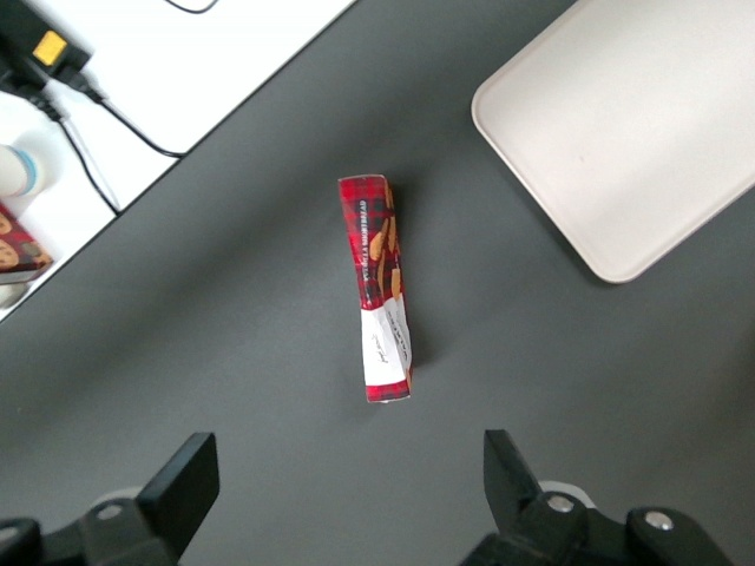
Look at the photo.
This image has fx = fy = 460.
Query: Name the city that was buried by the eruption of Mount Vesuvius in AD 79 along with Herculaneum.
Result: Pompeii was buried in that eruption.
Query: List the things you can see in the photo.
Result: A red plaid snack packet, a pale rounded tray, black gripper jaws, a black device with cables, a white object with a blue band, and part of another red plaid package.
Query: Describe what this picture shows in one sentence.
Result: A red plaid snack packet with cookies pictured on it lies on a dark grey surface between a pale tray and the black jaws of a gripper.
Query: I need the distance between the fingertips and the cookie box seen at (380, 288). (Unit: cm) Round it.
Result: 27 cm.
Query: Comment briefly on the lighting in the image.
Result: Soft light, with an overexposed top-left corner.
